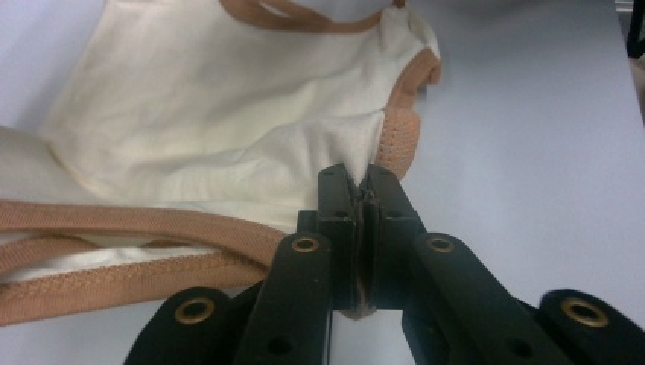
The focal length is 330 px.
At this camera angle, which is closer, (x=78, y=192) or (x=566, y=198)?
(x=566, y=198)

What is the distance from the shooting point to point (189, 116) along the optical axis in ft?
0.647

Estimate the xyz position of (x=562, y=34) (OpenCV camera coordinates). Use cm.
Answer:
(13.9, -8.6, 19.0)

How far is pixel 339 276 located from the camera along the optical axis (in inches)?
3.17

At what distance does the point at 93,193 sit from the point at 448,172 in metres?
0.187

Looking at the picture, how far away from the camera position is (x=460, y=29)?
20.1 cm

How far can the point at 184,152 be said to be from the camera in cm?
18.6

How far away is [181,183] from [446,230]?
0.433 ft

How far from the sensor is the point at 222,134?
0.619 feet

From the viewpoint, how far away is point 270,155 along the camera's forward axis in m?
0.158

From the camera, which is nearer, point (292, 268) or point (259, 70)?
point (292, 268)

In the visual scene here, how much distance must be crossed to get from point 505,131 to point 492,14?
0.288 feet

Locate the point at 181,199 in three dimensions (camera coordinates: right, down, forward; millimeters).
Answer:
(-72, 9, 168)

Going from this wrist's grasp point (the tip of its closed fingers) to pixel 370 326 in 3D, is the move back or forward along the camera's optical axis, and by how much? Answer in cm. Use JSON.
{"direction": "forward", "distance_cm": 2.3}

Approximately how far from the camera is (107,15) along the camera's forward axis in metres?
0.255

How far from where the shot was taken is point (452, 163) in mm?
162

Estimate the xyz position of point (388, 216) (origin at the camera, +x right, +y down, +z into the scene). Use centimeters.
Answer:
(1.6, 0.8, 7.9)

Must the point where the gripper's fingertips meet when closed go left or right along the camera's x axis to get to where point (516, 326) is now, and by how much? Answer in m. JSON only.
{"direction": "right", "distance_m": 0.020}

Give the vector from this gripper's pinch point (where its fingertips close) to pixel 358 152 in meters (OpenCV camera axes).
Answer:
(0.004, -0.019, 0.009)

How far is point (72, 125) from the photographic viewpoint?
0.205m

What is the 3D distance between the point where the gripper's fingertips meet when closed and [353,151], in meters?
0.022

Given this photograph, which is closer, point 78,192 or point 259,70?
point 78,192

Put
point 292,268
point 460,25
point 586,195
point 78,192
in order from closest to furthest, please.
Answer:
point 292,268, point 586,195, point 78,192, point 460,25

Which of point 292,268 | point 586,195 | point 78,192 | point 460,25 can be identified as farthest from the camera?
point 460,25

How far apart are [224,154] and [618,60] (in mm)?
218

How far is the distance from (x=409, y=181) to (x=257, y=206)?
0.074 m

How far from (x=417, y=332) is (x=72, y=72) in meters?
0.276
